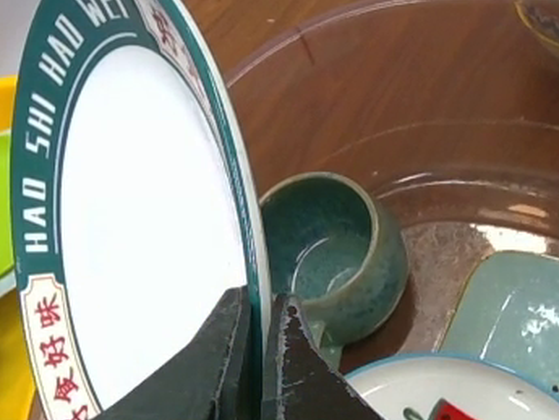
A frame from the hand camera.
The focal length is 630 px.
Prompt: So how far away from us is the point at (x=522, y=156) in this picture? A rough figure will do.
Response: Along the camera's viewing axis, the point at (x=522, y=156) is 47 centimeters out.

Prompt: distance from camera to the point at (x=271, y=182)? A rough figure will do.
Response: Judging by eye, the point at (x=271, y=182) is 43 centimeters from the camera.

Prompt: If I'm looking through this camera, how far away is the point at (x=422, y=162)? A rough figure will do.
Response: Measured from the camera, the point at (x=422, y=162) is 49 centimeters away.

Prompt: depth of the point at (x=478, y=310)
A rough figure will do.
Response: The point at (x=478, y=310) has a depth from the camera of 40 centimeters.

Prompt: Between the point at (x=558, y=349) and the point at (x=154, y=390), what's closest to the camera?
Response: For the point at (x=558, y=349) versus the point at (x=154, y=390), closer to the camera is the point at (x=154, y=390).

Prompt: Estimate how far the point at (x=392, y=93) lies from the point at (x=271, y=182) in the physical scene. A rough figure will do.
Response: The 3D distance between the point at (x=271, y=182) and the point at (x=392, y=93) comes to 11 centimeters.

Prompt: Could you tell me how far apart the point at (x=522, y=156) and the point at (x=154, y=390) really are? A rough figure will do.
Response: Between the point at (x=522, y=156) and the point at (x=154, y=390), the distance is 43 centimeters.

